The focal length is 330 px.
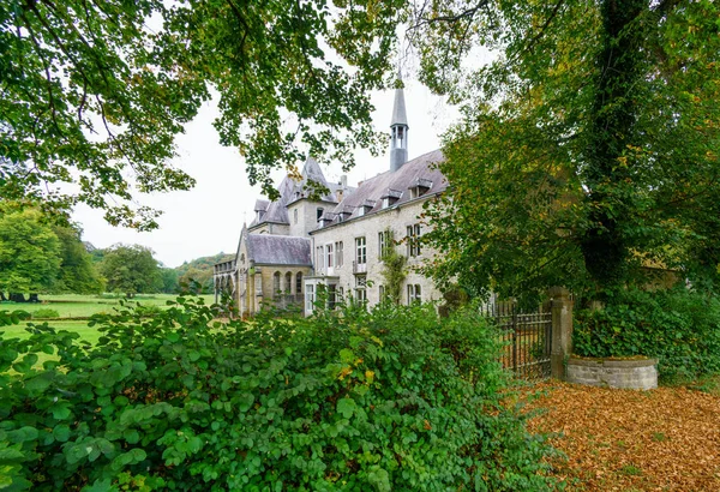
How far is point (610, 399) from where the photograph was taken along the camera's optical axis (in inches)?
246

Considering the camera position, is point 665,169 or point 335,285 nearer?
point 665,169

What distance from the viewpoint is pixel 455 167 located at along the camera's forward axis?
7.93 m

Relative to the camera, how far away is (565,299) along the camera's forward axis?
738 centimetres

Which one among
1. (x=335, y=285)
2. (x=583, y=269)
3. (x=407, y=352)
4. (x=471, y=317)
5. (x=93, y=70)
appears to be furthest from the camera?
(x=335, y=285)

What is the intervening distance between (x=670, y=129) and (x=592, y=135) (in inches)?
53.3

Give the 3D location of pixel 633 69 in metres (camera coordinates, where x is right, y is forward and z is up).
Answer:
(5.17, 6.24, 3.35)

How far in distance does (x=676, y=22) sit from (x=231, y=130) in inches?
254

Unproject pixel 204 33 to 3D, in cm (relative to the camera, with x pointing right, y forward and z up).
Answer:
(-232, 493, 318)

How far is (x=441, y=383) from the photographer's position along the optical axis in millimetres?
3193

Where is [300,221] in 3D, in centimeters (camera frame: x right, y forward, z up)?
(-619, 3434, 256)

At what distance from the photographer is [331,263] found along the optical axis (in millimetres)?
28938

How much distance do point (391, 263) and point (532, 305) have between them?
14.5 metres

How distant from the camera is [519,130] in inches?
277

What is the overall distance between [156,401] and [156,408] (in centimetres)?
44

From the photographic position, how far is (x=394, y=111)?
2870 centimetres

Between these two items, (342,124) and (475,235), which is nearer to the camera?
(342,124)

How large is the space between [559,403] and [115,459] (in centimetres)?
675

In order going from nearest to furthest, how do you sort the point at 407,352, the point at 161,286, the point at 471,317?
the point at 407,352
the point at 471,317
the point at 161,286

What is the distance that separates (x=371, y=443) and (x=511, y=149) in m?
6.62

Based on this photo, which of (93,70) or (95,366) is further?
(93,70)

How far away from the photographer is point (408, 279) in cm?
2131

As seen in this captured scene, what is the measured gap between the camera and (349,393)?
2.75 meters
